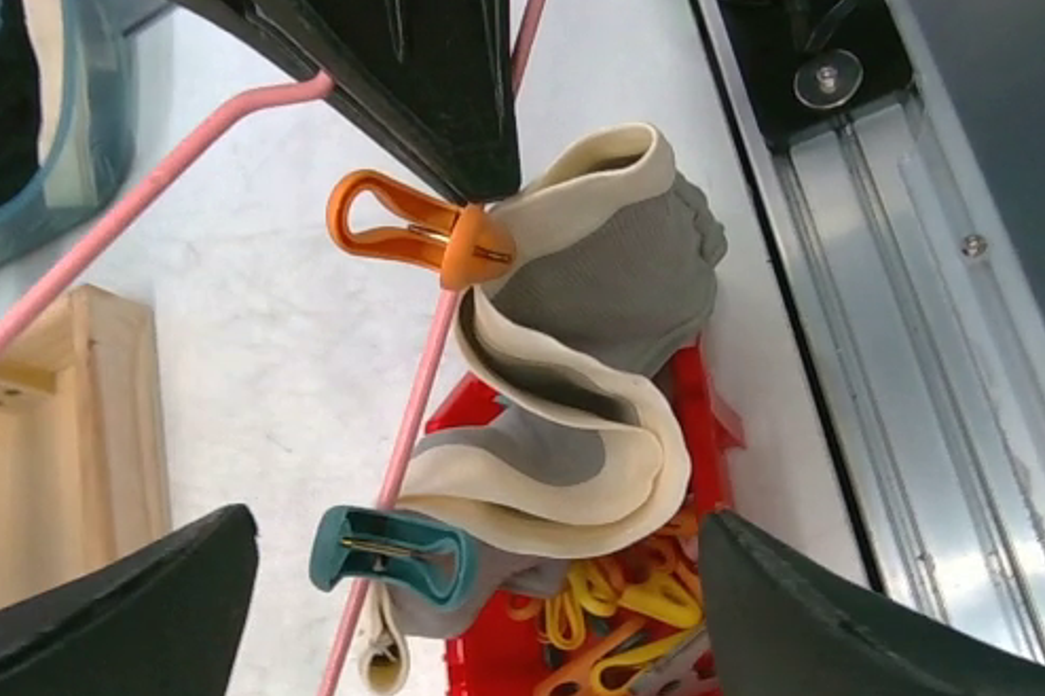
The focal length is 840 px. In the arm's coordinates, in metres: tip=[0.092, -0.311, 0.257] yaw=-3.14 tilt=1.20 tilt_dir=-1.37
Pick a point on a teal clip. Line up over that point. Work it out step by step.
Teal clip: pixel (407, 548)
Going straight down, the gripper lands at: (756, 606)
Gap right in the image ≈ -0.031 m
Gap up in the image ≈ 0.000 m
Image right, in the arm's axes = (cos(yaw), sin(yaw)) = (cos(-3.14), sin(-3.14)) = (-1.000, -0.002)
Image up, in the arm's axes = (-sin(yaw), cos(yaw)) = (0.002, -1.000)
Move = gap right × image right + gap up × image up = -0.031 × (-1.000, -0.002) + 0.000 × (0.002, -1.000) = (0.031, 0.000) m
New position = tip + move = (0.092, -0.311) + (0.031, 0.000) = (0.123, -0.311) m
Length of the move = √(0.031² + 0.000²) = 0.031 m
Lined up already (within 0.02 m)? 0.031 ≥ 0.02, so no
